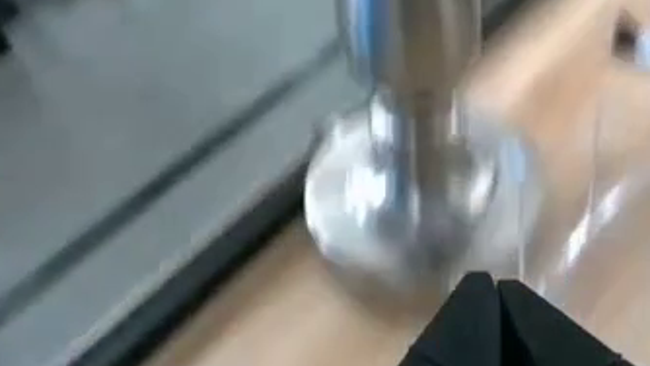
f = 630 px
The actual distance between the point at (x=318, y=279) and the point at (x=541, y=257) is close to 11.9 centimeters.
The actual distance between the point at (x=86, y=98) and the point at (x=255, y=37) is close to 56.1 centimeters.
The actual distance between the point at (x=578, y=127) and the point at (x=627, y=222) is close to 8.1 centimeters.
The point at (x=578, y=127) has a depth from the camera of 37.2 centimeters.
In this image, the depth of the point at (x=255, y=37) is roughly 222.7 centimeters.
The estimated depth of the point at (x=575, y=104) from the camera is 38.8 centimeters.
